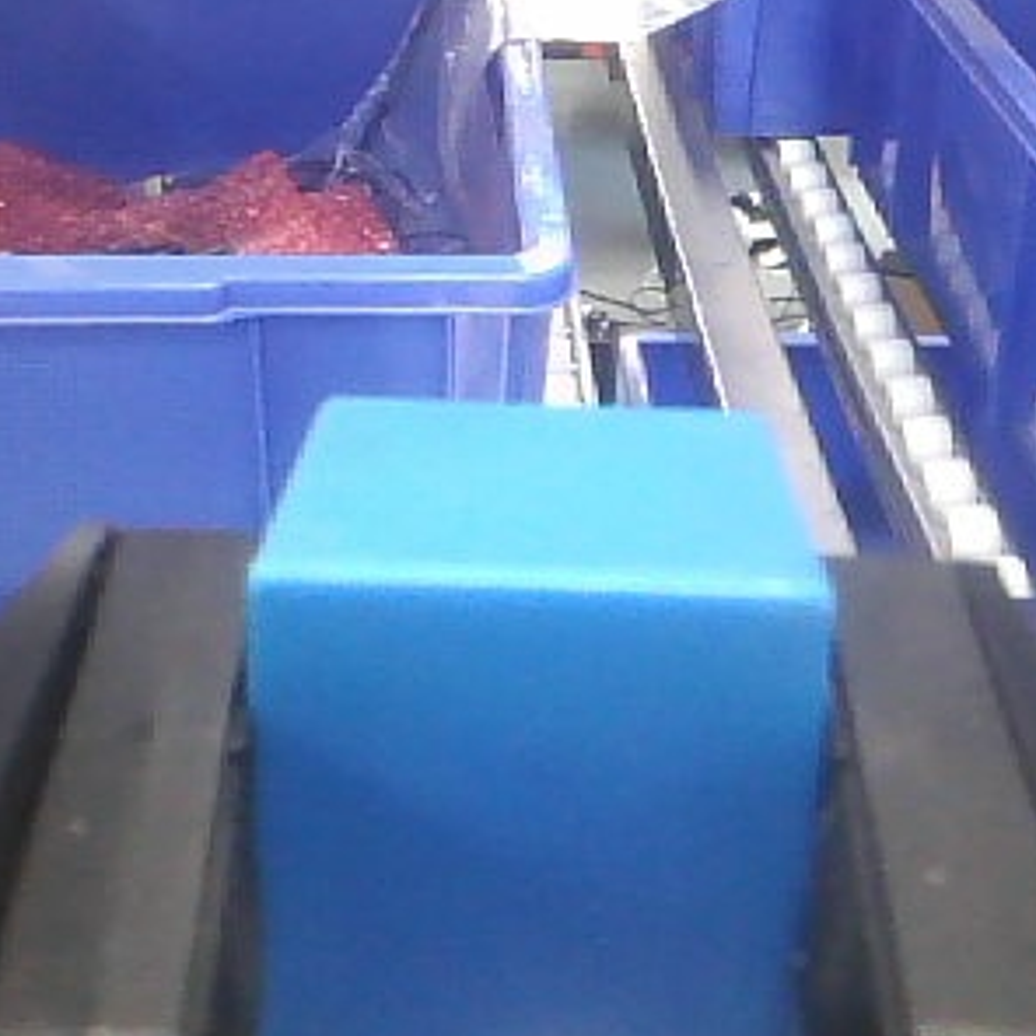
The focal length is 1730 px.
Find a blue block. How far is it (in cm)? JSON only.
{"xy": [537, 670], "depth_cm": 9.7}
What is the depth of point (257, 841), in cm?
10.0
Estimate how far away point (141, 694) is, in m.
0.095
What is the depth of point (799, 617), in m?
0.097
